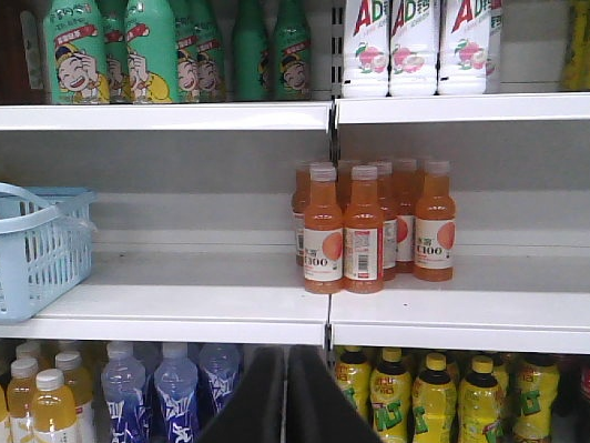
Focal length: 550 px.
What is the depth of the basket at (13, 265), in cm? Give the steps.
Real span: about 18.9 cm
Opposite edges: (13, 185), (13, 321)
Apparent span = 321 - 185 = 136 px
Distance = focal length * real span / apparent span = 550 * 18.9 / 136 = 76.4 cm
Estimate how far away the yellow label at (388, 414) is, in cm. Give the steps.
Real span: about 5.3 cm
Opposite edges: (374, 414), (407, 414)
Apparent span = 407 - 374 = 33 px
Distance = focal length * real span / apparent span = 550 * 5.3 / 33 = 88.3 cm
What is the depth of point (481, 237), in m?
1.046
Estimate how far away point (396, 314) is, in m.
0.779
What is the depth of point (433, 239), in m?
0.893
